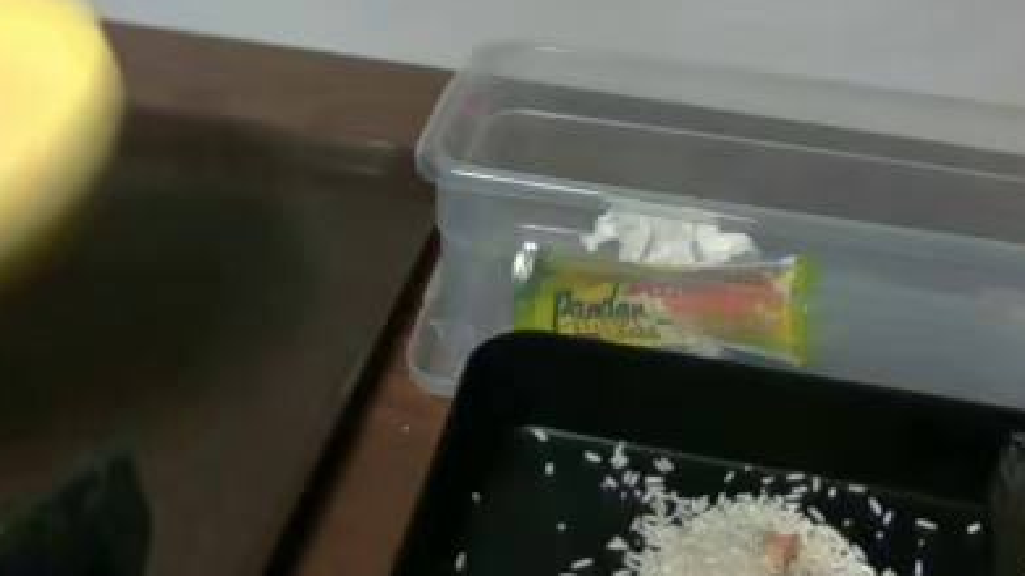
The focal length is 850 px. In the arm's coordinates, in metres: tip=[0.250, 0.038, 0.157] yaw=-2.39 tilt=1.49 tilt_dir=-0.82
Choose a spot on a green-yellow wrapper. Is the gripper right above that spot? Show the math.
Green-yellow wrapper: at (722, 310)
Spot straight below the gripper: below the picture
Error right in the picture ≈ 0.079 m
Error up in the picture ≈ 0.228 m
Picture right, in the arm's axes = (cos(yaw), sin(yaw)) = (cos(-2.39), sin(-2.39)) = (-0.731, -0.683)
Picture up, in the arm's axes = (-sin(yaw), cos(yaw)) = (0.683, -0.731)
Move = error right × picture right + error up × picture up = 0.079 × (-0.731, -0.683) + 0.228 × (0.683, -0.731) = (0.098, -0.221) m
Target = tip + move = (0.250, 0.038) + (0.098, -0.221) = (0.348, -0.183) m
Length of the move = √(0.098² + (-0.221)²) = 0.242 m
Lined up (within 0.02 m)? 0.242 ≥ 0.02, so no
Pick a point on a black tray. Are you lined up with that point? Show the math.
Black tray: at (745, 422)
Spot straight below the gripper: below the picture
Error right in the picture ≈ 0.078 m
Error up in the picture ≈ 0.165 m
Picture right, in the arm's axes = (cos(yaw), sin(yaw)) = (cos(-2.39), sin(-2.39)) = (-0.731, -0.683)
Picture up, in the arm's axes = (-sin(yaw), cos(yaw)) = (0.683, -0.731)
Move = error right × picture right + error up × picture up = 0.078 × (-0.731, -0.683) + 0.165 × (0.683, -0.731) = (0.056, -0.174) m
Target = tip + move = (0.250, 0.038) + (0.056, -0.174) = (0.306, -0.136) m
Length of the move = √(0.056² + (-0.174)²) = 0.183 m
Lined up (within 0.02 m)? 0.183 ≥ 0.02, so no
